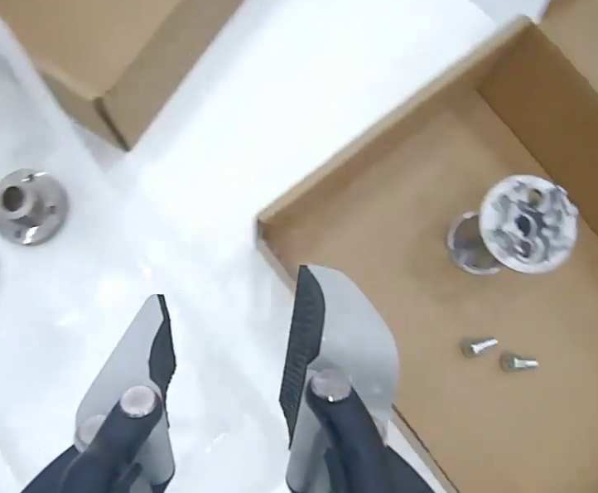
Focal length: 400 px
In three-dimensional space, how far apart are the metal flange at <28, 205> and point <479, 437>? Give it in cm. 35.8 centimetres
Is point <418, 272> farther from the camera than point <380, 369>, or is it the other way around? point <418, 272>
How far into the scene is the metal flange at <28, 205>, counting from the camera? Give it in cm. 26.2 centimetres
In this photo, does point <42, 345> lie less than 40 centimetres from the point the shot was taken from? yes
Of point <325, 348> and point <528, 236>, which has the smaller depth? point <325, 348>
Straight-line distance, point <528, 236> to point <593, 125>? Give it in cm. 8.3 centimetres
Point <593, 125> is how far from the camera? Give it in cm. 26.2 centimetres
